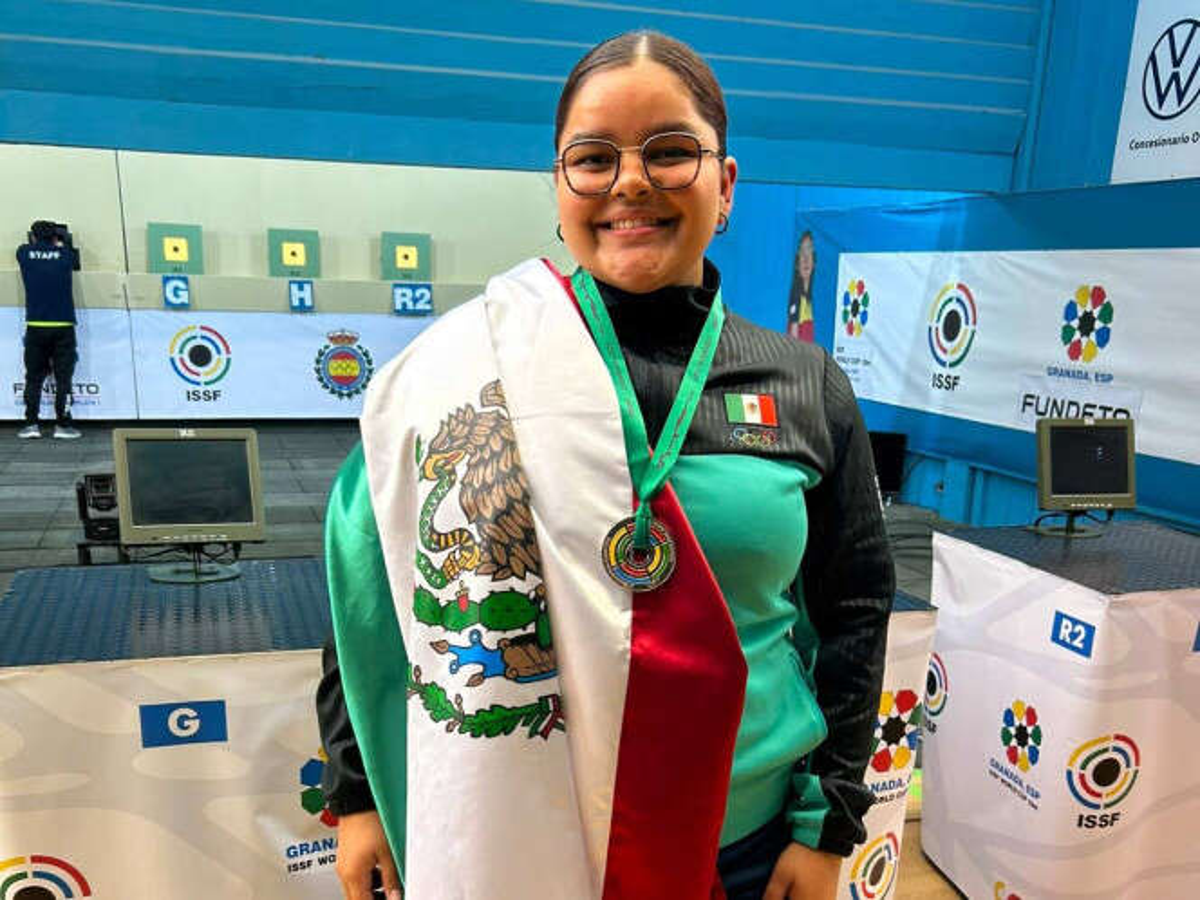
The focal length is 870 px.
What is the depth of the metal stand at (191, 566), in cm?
160.5
